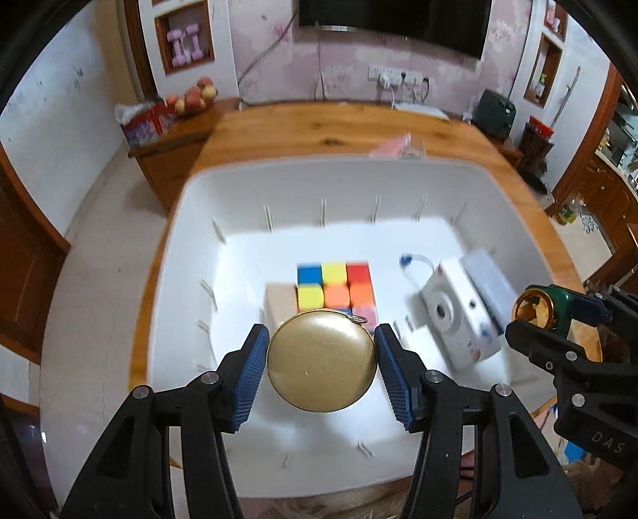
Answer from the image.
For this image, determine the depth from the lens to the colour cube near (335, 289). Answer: I'd estimate 0.173 meters.
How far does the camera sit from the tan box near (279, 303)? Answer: The camera is 0.168 meters from the tan box near (279, 303).
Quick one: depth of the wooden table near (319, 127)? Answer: 0.412 meters from the camera.
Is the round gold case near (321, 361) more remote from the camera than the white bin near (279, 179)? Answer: No.
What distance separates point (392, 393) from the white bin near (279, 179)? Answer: Just about 0.199 meters.
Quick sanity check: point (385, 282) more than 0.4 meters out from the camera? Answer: No.
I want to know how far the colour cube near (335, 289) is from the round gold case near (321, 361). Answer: roughly 0.076 meters
